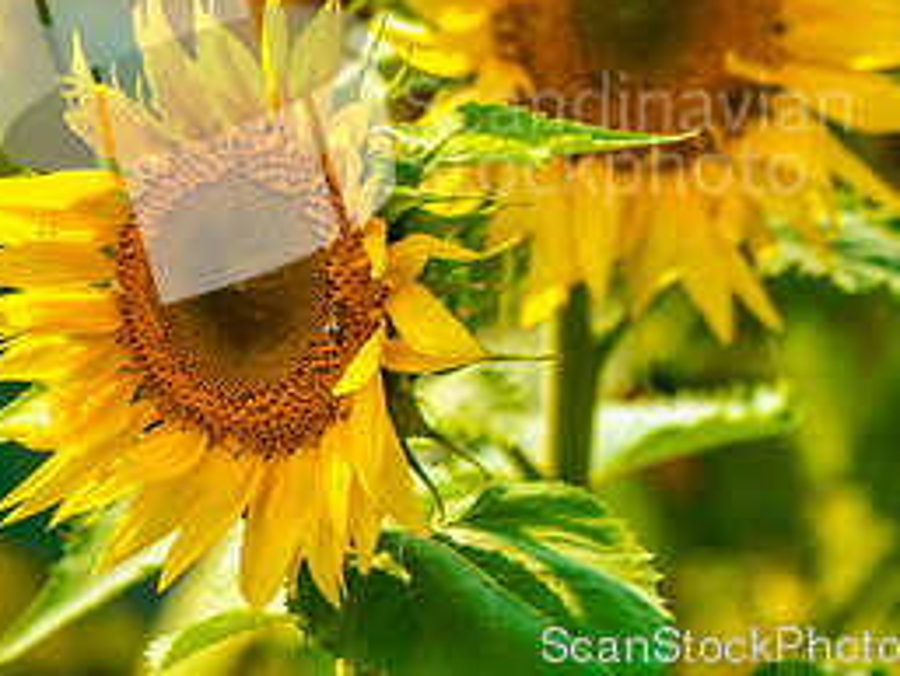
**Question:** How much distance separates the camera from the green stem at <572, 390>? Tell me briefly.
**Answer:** I'd say 89.2 cm.

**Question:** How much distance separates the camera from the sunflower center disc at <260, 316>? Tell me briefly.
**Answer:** I'd say 77.0 cm.

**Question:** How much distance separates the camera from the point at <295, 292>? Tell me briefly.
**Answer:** I'd say 77.4 cm.

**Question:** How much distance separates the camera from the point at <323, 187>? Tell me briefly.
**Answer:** I'd say 77.5 cm.

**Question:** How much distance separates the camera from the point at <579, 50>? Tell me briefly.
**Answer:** I'd say 90.3 cm.

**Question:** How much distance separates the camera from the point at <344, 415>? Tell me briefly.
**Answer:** I'd say 77.0 cm.

